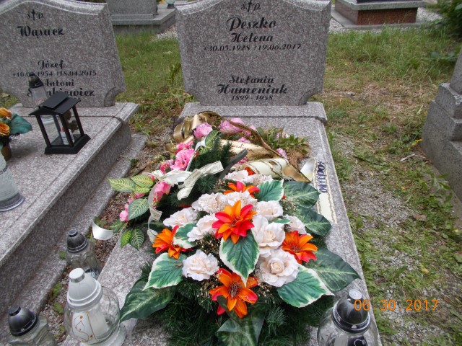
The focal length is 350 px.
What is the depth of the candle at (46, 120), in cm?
236.4
